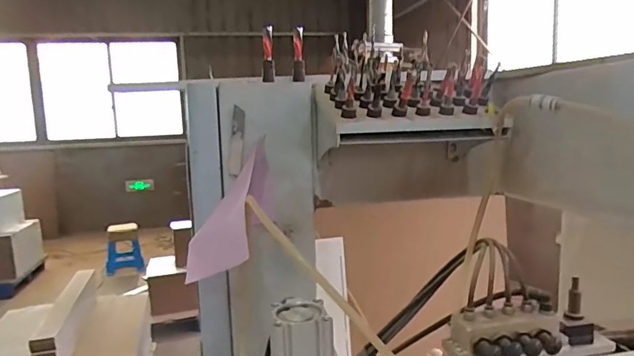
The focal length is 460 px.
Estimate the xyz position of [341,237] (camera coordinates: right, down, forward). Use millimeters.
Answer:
(97, 237, 1836)

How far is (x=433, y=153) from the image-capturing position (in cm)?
75.4

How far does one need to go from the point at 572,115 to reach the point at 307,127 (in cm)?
37.5

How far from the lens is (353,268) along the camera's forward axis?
1.837m

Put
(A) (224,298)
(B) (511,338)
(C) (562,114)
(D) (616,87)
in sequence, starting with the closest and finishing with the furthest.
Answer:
(B) (511,338) → (D) (616,87) → (C) (562,114) → (A) (224,298)

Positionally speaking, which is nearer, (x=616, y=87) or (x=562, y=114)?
(x=616, y=87)

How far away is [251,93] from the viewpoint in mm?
691

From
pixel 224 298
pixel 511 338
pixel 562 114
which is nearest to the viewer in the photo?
pixel 511 338

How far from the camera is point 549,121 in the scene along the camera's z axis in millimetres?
676

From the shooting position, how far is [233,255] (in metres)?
0.586

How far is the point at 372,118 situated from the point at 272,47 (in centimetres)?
24.0

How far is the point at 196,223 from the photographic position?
69.2cm

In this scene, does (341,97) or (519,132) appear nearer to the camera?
(341,97)

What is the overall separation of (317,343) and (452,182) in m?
0.409

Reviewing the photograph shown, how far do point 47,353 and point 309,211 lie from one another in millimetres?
1287

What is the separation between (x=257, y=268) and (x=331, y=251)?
113.8 cm

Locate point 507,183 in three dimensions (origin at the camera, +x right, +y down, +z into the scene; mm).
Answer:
(322, 10, 774)

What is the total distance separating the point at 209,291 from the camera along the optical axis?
714mm

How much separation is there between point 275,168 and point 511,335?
384 mm

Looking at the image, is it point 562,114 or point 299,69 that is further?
point 299,69

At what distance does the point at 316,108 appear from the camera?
0.708 metres

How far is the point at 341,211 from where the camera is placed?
183.8cm

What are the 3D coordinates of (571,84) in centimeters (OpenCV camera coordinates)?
(35.8, -13.2, 64.5)
